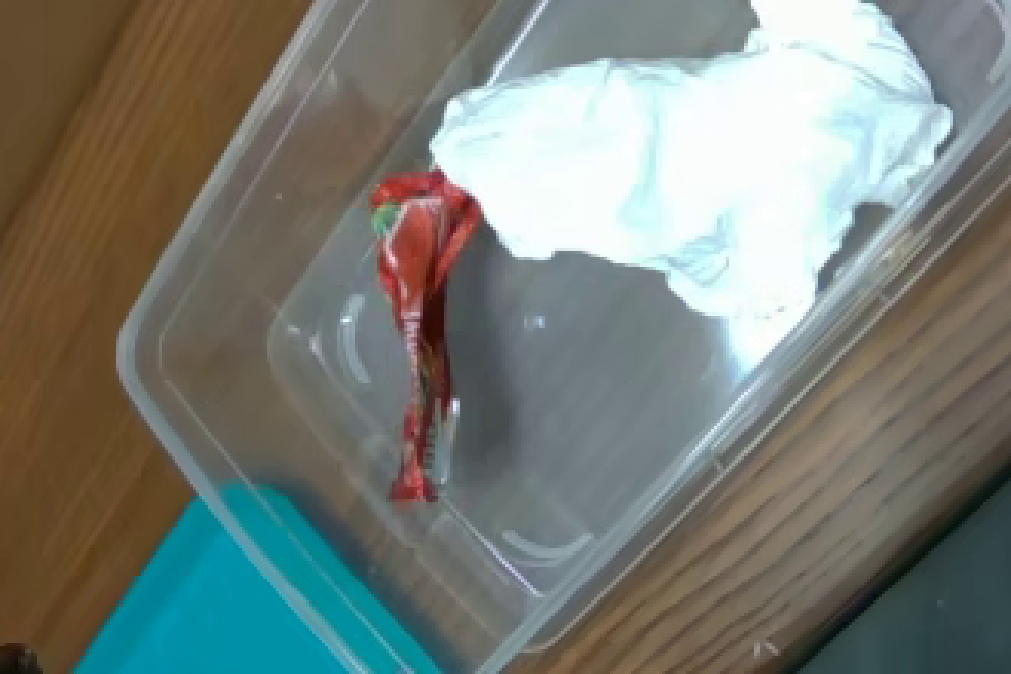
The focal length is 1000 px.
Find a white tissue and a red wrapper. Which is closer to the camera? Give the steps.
White tissue: pixel (693, 170), depth ≈ 33.6 cm
Red wrapper: pixel (427, 219), depth ≈ 39.6 cm
Depths: 33.6 < 39.6
Closer: white tissue
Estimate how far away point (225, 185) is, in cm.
33.9
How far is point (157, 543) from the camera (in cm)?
50.8
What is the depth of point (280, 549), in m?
0.435
